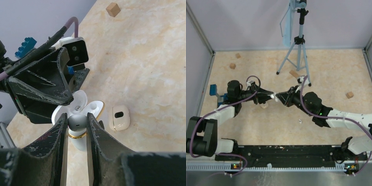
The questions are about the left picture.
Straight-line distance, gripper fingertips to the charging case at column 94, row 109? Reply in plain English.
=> Distance from the claw tips to the charging case at column 94, row 109 is estimated at 3.1 cm.
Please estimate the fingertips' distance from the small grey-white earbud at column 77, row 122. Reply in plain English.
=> The small grey-white earbud at column 77, row 122 is located 1.0 cm from the end effector's fingertips.
